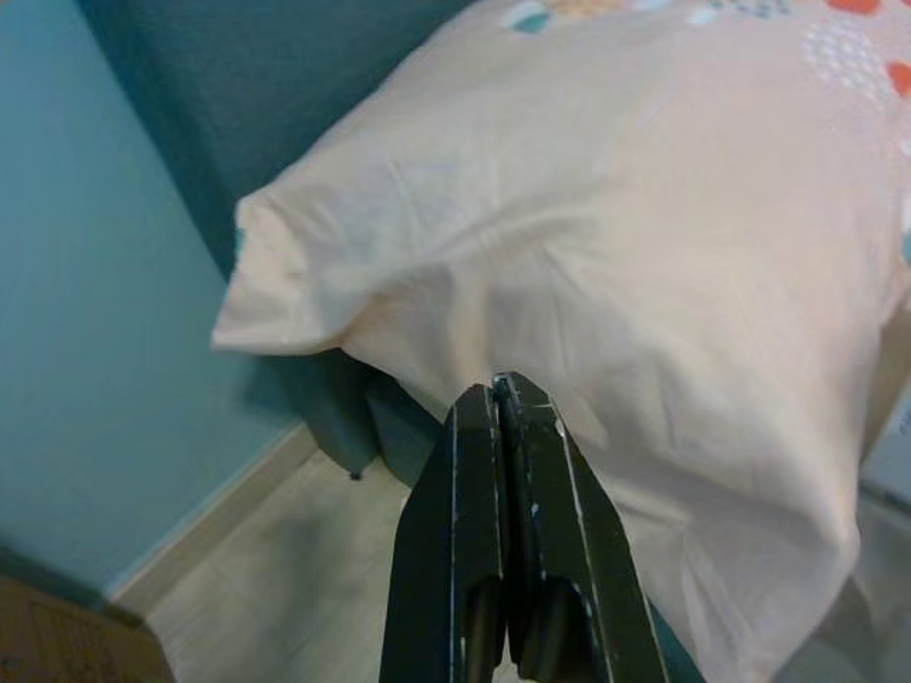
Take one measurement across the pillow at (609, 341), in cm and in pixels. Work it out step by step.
Physical size: about 38.5 cm
Endpoints: (214, 341), (878, 341)
Size in the image = 878 - 214 = 664 px
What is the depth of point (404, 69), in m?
0.420
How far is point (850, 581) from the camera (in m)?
0.304
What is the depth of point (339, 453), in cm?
78.8
